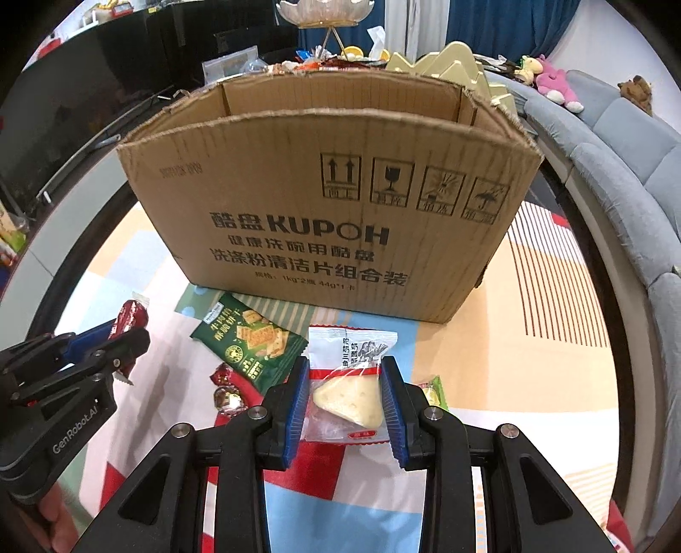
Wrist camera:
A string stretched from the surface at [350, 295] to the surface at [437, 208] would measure 9.3 cm.
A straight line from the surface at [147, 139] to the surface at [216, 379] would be 16.8 cm long.
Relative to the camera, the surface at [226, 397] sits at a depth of 16.1 cm.
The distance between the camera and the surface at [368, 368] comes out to 11.3 cm.
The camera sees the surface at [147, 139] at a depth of 9.0 cm.
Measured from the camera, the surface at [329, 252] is 14.6 cm away.
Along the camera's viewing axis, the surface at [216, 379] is 17.4 cm out.
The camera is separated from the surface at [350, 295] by 18.2 cm.
